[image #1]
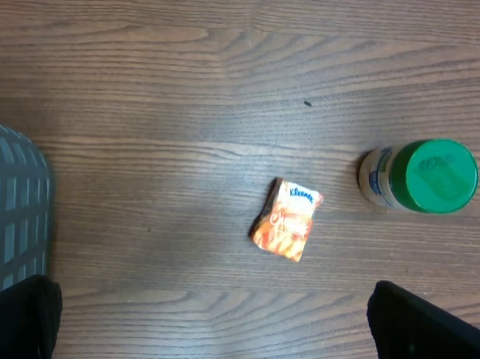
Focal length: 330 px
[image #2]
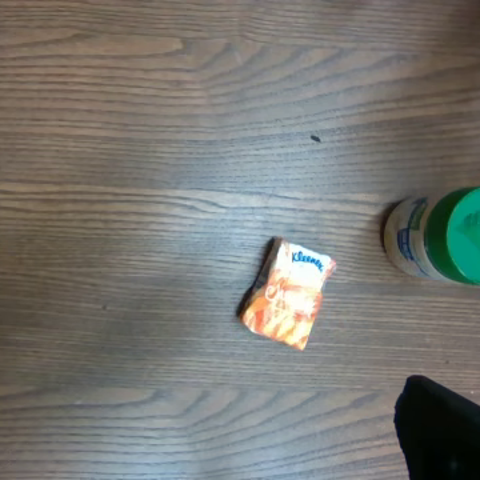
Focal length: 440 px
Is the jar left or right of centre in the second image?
Right
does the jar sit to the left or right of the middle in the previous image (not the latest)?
Right
